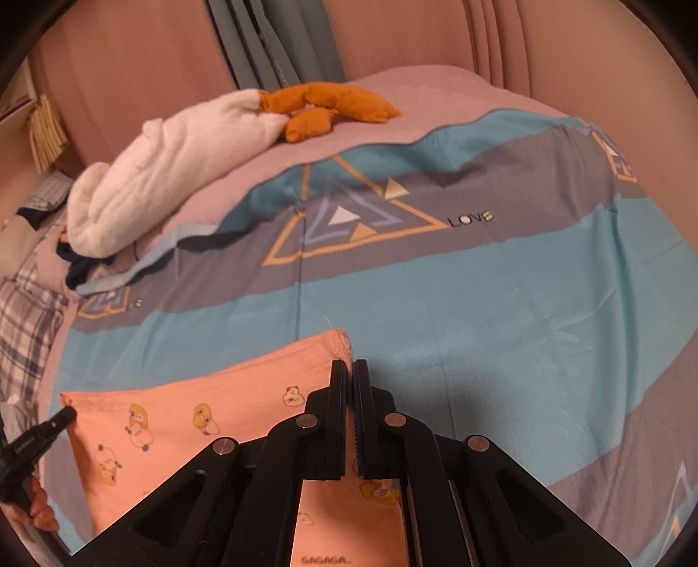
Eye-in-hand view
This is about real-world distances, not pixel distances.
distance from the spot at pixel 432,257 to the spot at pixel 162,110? ~52.0 inches.
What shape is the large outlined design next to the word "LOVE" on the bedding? A triangle
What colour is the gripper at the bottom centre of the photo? The gripper is mostly black.
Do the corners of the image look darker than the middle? Yes, the corners are dark.
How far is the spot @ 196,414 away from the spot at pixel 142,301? ~13.6 inches.
